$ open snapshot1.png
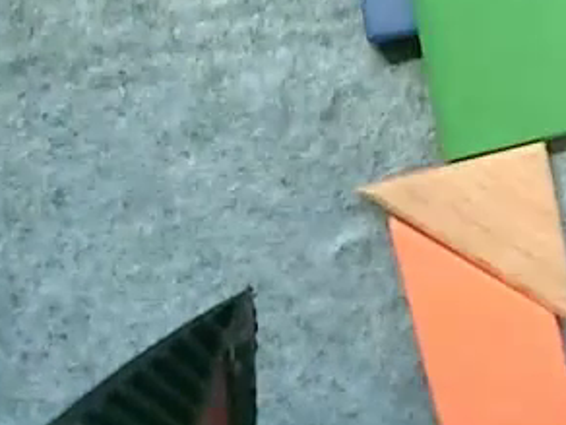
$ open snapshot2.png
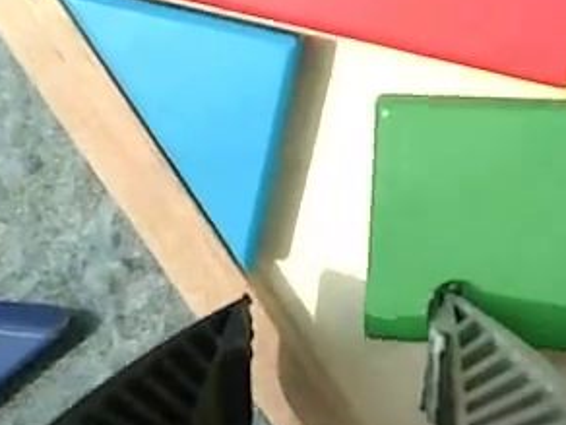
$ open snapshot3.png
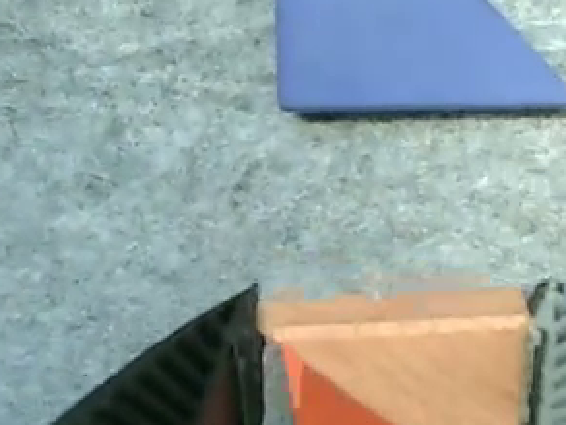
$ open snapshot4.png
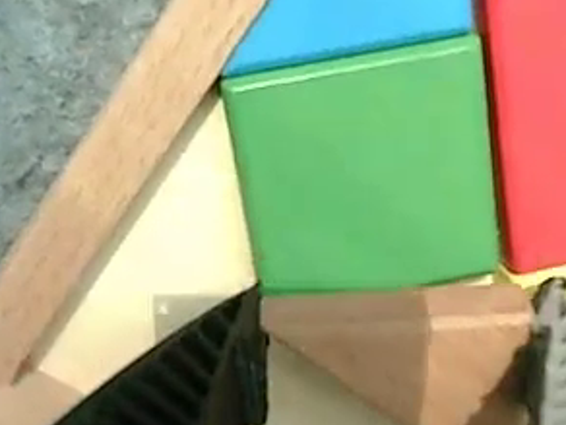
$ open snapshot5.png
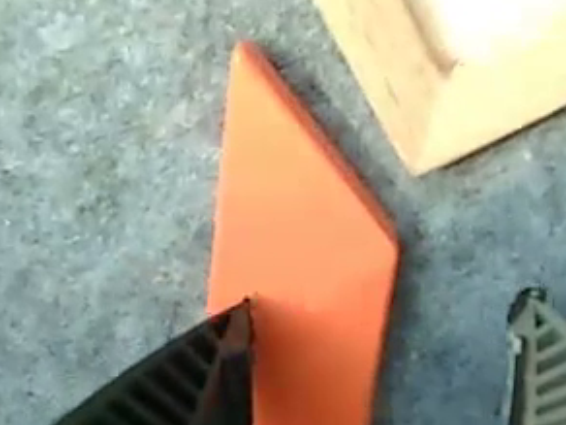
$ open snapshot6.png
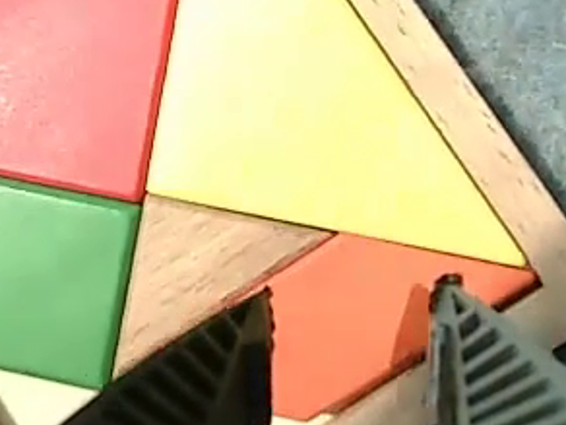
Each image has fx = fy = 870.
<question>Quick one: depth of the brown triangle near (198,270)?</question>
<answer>about 0.158m</answer>
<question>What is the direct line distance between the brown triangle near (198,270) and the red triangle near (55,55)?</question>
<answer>about 0.047m</answer>
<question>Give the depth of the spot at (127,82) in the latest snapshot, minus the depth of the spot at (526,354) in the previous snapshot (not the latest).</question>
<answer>0.048m</answer>
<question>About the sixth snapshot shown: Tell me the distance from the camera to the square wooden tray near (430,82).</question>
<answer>about 0.152m</answer>
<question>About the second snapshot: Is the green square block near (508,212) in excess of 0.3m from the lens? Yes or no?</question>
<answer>no</answer>
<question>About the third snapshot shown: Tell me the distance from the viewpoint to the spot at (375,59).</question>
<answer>about 0.135m</answer>
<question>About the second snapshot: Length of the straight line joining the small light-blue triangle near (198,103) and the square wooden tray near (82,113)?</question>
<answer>about 0.017m</answer>
